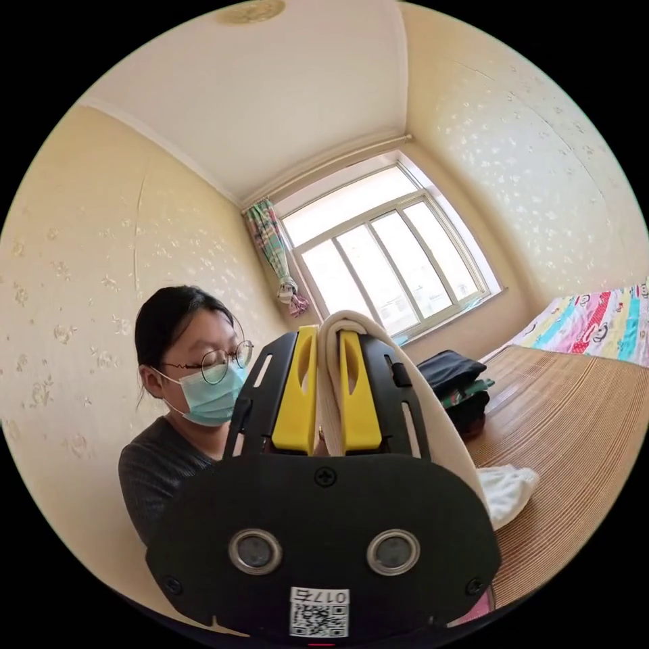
How far off is the spot at pixel (301, 234) from whoever took this picture?
Answer:
7.1 feet
Find the depth of the spot at pixel (334, 195).
Answer:
6.7 feet
how far away is the spot at pixel (359, 215) from the camera in this shot
Answer:
6.4 feet
Estimate the true distance between the spot at pixel (320, 263) and the spot at pixel (323, 208).
Answer:
2.5 feet
More than 9 feet between the camera and the spot at pixel (320, 263)? Yes or no?
Answer:
No
